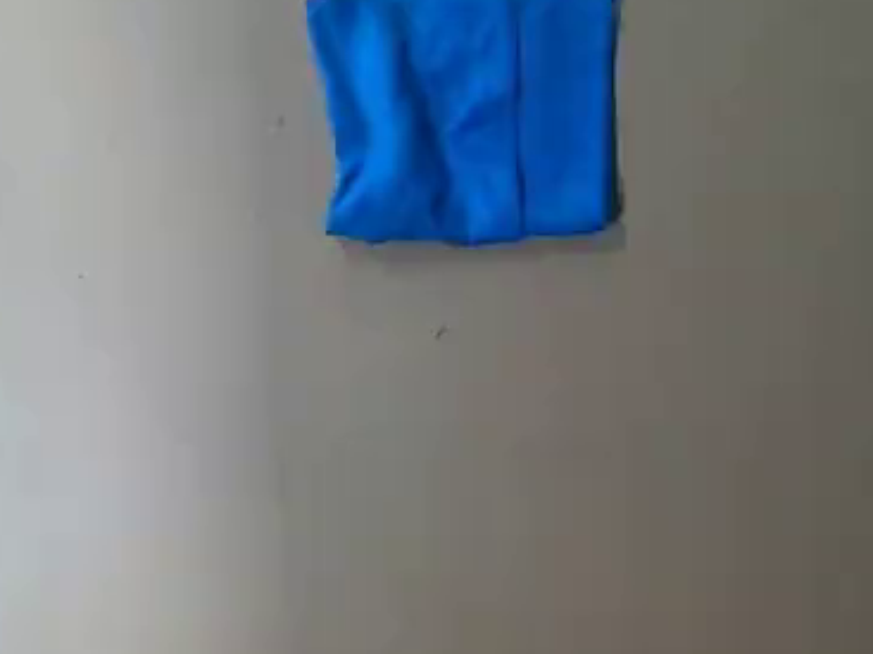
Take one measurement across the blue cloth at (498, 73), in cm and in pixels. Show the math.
Real size: about 16.8 cm
Edge pixels: (323, 89), (612, 63)
Apparent size = sqrt((612 - 323)^2 + (89 - 63)^2) = 290 px
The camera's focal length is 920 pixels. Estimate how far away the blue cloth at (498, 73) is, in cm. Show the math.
Depth = focal length * real size / apparent size = 920 * 16.8 / 290 = 53.3 cm
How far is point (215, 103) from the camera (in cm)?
54.5
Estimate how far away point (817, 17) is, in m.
0.526
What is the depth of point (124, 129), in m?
0.549
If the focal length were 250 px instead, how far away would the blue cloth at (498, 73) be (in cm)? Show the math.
Depth = focal length * real size / apparent size = 250 * 16.8 / 290 = 14.5 cm
